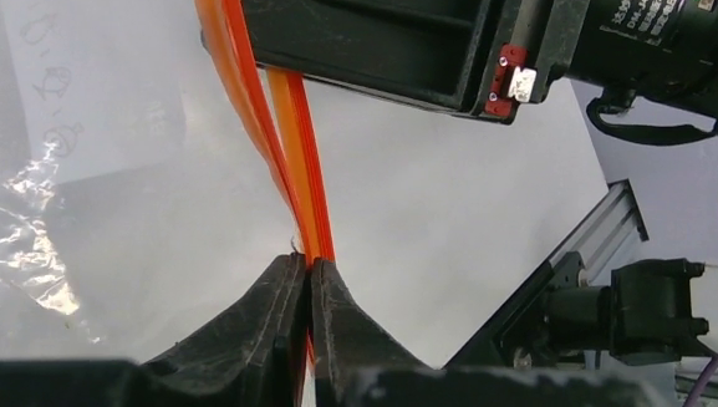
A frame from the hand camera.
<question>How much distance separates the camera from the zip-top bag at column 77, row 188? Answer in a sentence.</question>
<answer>From where the picture was taken, the zip-top bag at column 77, row 188 is about 0.274 m away.</answer>
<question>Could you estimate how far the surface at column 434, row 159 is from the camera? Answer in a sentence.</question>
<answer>Relative to the camera, the surface at column 434, row 159 sits at a depth of 0.488 m.</answer>
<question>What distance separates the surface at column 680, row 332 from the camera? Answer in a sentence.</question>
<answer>The distance from the camera to the surface at column 680, row 332 comes out to 0.463 m.</answer>
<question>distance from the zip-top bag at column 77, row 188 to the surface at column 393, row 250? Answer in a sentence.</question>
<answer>As the crow flies, the zip-top bag at column 77, row 188 to the surface at column 393, row 250 is 0.239 m.</answer>
